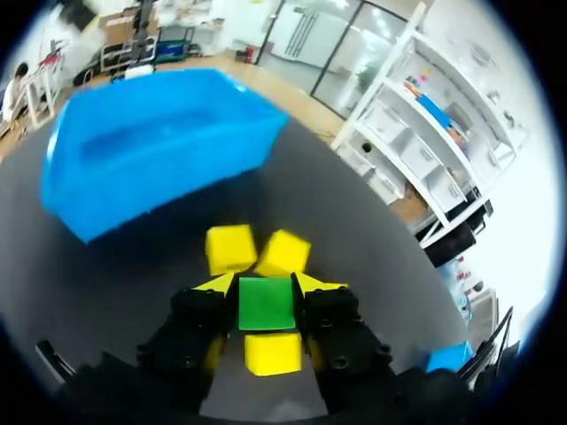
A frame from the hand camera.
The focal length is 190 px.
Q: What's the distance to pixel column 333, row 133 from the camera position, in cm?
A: The camera is 210.1 centimeters from pixel column 333, row 133.
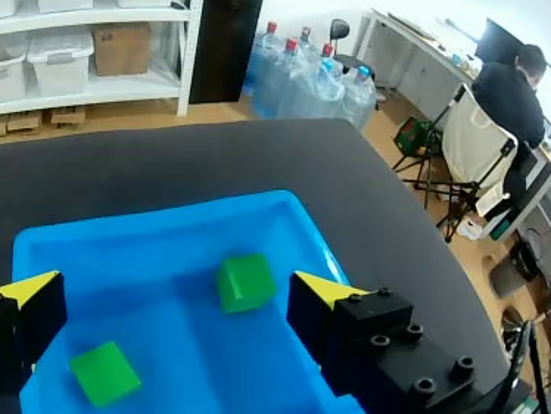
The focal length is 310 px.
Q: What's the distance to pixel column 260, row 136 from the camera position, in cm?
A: The camera is 36.1 centimeters from pixel column 260, row 136.
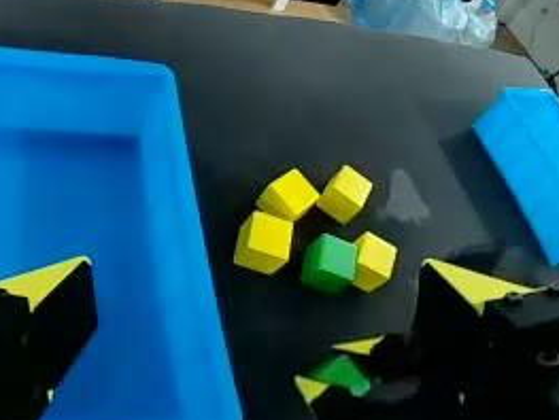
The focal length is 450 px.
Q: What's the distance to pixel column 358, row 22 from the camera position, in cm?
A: The camera is 197.2 centimeters from pixel column 358, row 22.
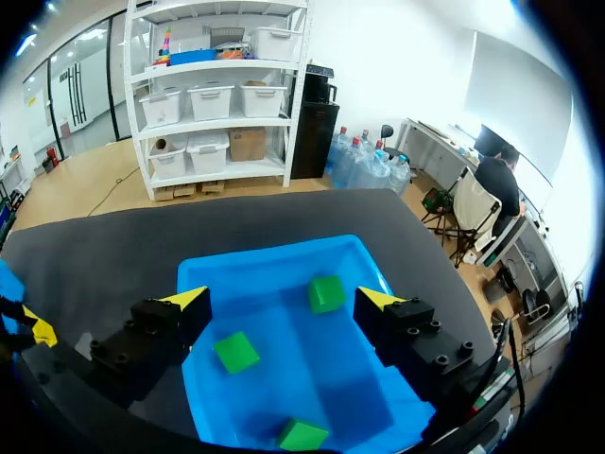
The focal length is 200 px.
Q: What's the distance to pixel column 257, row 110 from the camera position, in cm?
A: The camera is 115.4 centimeters from pixel column 257, row 110.
